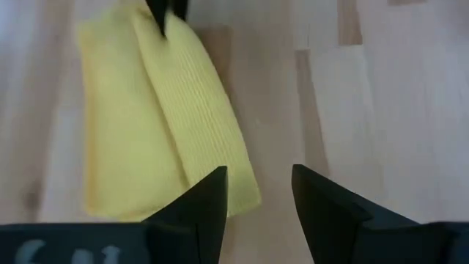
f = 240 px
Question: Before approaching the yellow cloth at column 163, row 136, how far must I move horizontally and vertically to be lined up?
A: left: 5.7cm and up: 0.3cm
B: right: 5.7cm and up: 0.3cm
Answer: A

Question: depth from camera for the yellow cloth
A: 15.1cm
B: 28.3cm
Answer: A

